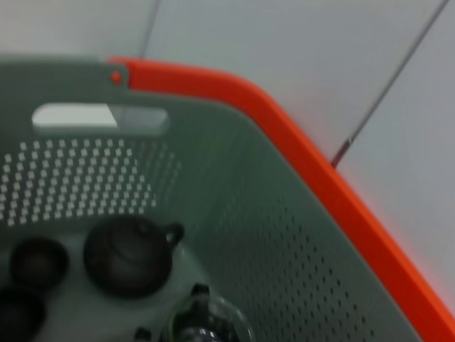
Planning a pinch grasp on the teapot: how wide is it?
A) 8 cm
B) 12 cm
A
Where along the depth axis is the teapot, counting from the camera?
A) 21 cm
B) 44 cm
B
